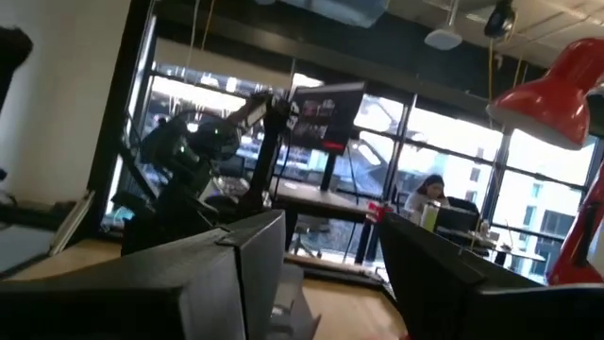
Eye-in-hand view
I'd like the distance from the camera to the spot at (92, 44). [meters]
2.961 m
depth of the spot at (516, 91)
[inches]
16.6 in
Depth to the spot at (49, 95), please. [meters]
2.920 m
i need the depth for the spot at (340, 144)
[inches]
48.6 in
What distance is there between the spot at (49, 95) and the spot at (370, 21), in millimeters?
3271 mm
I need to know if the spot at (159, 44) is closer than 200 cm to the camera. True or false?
false
